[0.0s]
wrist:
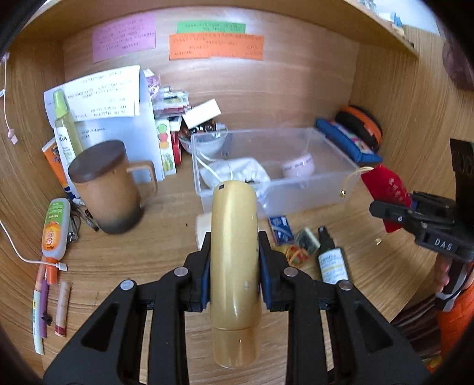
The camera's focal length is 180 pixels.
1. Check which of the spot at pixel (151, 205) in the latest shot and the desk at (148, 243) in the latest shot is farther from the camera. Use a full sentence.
Between the desk at (148, 243) in the latest shot and the spot at pixel (151, 205) in the latest shot, the one that lies farther from the camera is the spot at pixel (151, 205) in the latest shot.
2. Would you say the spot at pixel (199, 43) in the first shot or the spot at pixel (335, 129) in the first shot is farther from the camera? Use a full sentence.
Seen from the camera, of the spot at pixel (199, 43) in the first shot and the spot at pixel (335, 129) in the first shot the further one is the spot at pixel (335, 129) in the first shot.
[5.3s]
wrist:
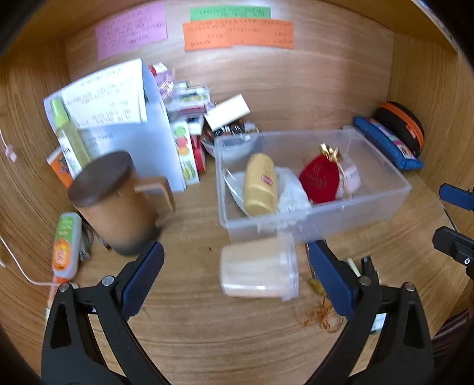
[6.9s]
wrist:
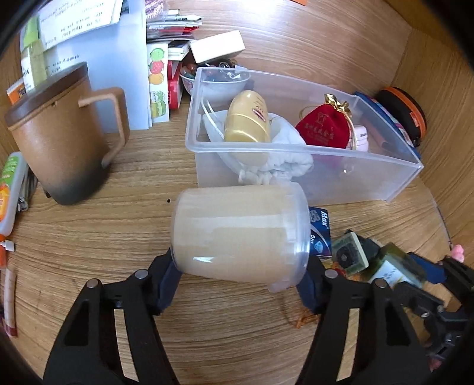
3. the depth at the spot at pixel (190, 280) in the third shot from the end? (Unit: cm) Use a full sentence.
Relative to the camera, the spot at pixel (190, 280) in the third shot from the end sits at a depth of 7.4 cm.
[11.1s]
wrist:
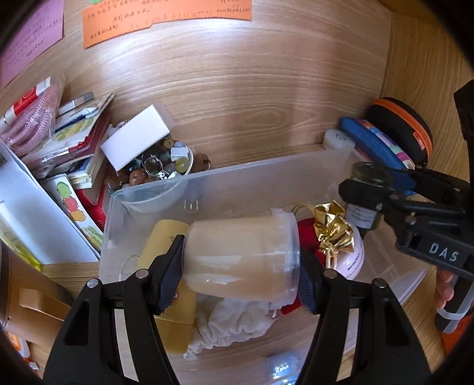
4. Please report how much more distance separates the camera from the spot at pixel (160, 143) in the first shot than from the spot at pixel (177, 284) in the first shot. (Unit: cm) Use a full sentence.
From the camera, the spot at pixel (160, 143) in the first shot is more distant than the spot at pixel (177, 284) in the first shot by 22.6 cm.
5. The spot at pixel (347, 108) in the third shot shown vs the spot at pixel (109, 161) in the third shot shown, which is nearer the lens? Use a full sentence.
Of the spot at pixel (347, 108) in the third shot shown and the spot at pixel (109, 161) in the third shot shown, the shallower in depth is the spot at pixel (109, 161) in the third shot shown.
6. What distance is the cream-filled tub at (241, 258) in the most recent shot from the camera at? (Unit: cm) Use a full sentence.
From the lens, the cream-filled tub at (241, 258) in the most recent shot is about 9.1 cm away.
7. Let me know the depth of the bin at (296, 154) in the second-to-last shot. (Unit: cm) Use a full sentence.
In camera coordinates, the bin at (296, 154) in the second-to-last shot has a depth of 9.9 cm.
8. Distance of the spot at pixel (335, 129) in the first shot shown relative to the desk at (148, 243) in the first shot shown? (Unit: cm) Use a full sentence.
As the crow flies, the desk at (148, 243) in the first shot shown to the spot at pixel (335, 129) in the first shot shown is 49.4 cm.
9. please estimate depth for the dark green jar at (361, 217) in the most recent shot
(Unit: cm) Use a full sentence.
The depth of the dark green jar at (361, 217) in the most recent shot is 11.9 cm.
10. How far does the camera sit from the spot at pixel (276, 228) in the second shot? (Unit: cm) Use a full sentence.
The camera is separated from the spot at pixel (276, 228) in the second shot by 17.1 cm.
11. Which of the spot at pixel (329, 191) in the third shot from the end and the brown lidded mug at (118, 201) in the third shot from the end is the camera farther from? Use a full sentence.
Comparing the brown lidded mug at (118, 201) in the third shot from the end and the spot at pixel (329, 191) in the third shot from the end, the more distant object is the spot at pixel (329, 191) in the third shot from the end.
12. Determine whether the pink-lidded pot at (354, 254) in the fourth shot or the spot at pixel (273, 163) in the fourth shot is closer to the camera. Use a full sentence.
Depth-wise, of the pink-lidded pot at (354, 254) in the fourth shot and the spot at pixel (273, 163) in the fourth shot, the nearer is the pink-lidded pot at (354, 254) in the fourth shot.
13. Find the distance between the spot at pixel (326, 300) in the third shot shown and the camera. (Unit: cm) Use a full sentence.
The distance between the lens and the spot at pixel (326, 300) in the third shot shown is 6.1 cm.
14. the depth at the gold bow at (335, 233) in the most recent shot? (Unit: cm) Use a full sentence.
The gold bow at (335, 233) in the most recent shot is at a depth of 10.2 cm.
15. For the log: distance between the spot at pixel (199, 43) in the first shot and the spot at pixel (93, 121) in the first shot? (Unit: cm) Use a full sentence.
The direct distance between the spot at pixel (199, 43) in the first shot and the spot at pixel (93, 121) in the first shot works out to 26.0 cm.
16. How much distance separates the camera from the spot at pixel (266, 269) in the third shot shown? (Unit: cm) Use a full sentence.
As far as I can tell, the spot at pixel (266, 269) in the third shot shown is 7.7 cm from the camera.
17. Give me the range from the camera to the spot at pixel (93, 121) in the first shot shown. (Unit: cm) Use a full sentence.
Looking through the camera, the spot at pixel (93, 121) in the first shot shown is about 21.6 cm away.
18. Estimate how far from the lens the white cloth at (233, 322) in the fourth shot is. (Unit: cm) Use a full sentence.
The white cloth at (233, 322) in the fourth shot is at a depth of 10.3 cm.
